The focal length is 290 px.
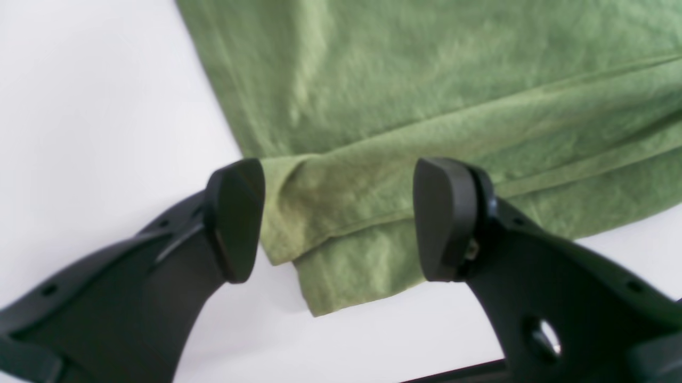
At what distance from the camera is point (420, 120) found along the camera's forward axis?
0.15 metres

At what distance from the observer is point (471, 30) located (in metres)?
0.14

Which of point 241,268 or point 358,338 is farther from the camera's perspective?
point 358,338

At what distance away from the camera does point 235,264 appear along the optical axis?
8.8 cm

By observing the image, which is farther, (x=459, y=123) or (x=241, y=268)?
(x=459, y=123)

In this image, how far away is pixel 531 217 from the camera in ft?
0.53

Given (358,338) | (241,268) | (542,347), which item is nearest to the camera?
(542,347)

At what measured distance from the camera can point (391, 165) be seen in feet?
0.53

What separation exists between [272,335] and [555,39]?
24.2 centimetres

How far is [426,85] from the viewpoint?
0.15m

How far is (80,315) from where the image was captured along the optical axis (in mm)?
50

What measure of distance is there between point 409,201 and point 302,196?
0.205 ft

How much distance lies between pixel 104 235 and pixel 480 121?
258 mm

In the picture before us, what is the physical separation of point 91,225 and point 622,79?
1.085 feet

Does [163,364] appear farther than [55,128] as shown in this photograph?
No

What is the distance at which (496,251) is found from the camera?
0.08m

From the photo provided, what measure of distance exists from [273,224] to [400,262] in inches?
3.15

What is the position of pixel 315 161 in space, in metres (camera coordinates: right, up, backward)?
(-0.018, 0.019, -0.166)

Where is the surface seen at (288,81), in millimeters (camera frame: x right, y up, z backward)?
(-33, 63, -162)

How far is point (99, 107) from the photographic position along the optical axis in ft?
0.61

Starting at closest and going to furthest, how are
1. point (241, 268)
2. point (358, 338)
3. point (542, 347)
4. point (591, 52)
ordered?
point (542, 347), point (241, 268), point (591, 52), point (358, 338)

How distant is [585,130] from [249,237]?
0.544 feet

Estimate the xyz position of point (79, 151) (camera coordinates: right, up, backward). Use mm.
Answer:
(-183, 30, -195)
